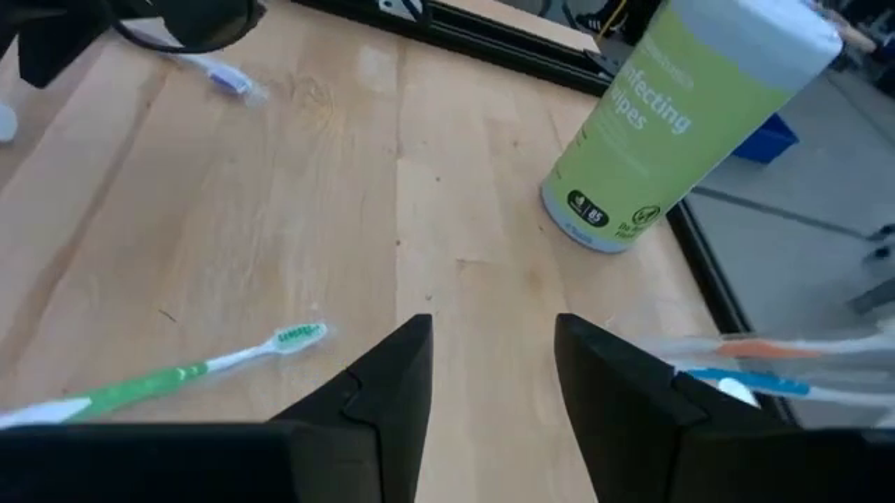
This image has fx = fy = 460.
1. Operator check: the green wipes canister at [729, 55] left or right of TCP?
right
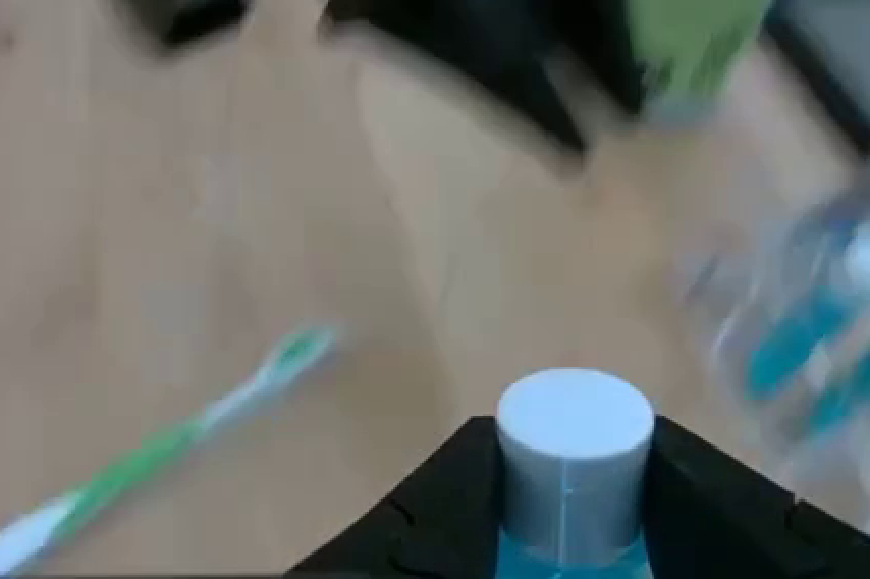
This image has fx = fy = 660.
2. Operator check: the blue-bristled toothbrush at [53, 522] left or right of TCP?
left
